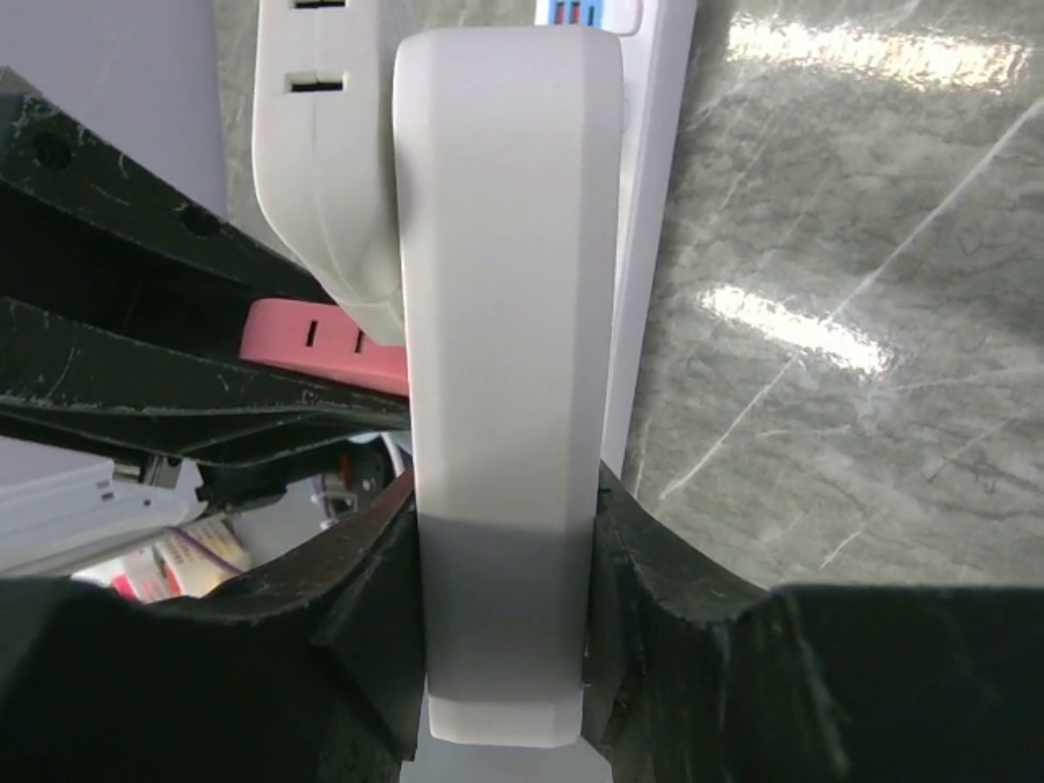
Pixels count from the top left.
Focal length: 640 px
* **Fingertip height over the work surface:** 0.198 meters
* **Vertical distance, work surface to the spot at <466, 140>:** 0.234 meters
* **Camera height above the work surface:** 0.291 meters
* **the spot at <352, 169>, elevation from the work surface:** 0.244 meters
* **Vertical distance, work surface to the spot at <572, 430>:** 0.222 meters
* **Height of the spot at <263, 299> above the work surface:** 0.221 meters
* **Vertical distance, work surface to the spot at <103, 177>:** 0.250 meters
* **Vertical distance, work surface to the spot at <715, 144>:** 0.000 meters
